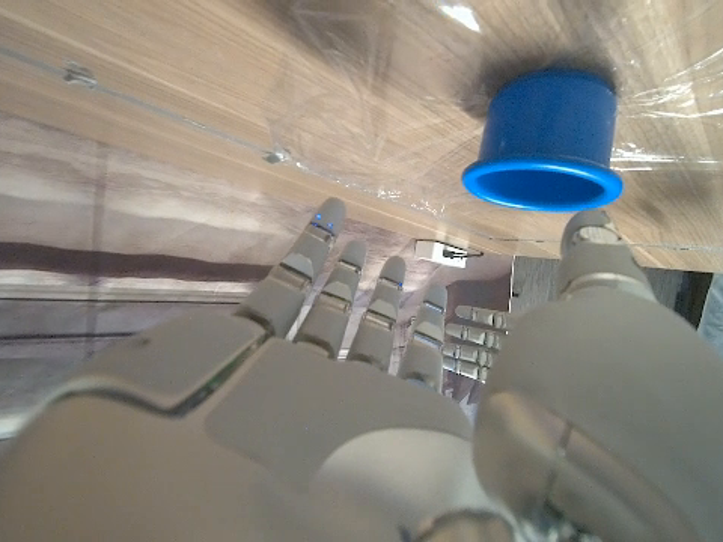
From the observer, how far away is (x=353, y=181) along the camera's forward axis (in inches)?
17.47

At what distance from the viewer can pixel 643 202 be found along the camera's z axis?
0.293 m

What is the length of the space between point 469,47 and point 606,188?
0.091m

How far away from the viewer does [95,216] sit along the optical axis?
0.531 metres

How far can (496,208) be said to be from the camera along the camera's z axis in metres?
0.423

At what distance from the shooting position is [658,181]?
24.7 centimetres

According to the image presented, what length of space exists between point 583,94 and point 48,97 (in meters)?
0.483

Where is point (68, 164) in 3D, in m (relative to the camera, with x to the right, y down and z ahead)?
(-0.409, -0.137, 0.512)

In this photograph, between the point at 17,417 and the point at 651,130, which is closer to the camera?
the point at 651,130

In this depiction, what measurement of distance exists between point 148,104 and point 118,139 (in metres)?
0.207

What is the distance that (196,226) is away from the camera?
604 mm

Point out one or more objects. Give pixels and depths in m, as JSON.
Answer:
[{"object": "blue bowl", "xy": [544, 139], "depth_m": 0.152}]

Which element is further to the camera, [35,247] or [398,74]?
[35,247]

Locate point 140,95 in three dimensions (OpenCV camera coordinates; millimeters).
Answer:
(-190, -141, 313)

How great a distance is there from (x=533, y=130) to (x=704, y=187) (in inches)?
7.76

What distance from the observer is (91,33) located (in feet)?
0.747

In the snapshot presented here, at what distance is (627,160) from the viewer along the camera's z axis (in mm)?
225

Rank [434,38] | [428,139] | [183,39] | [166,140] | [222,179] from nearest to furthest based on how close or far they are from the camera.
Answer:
[434,38]
[183,39]
[428,139]
[166,140]
[222,179]
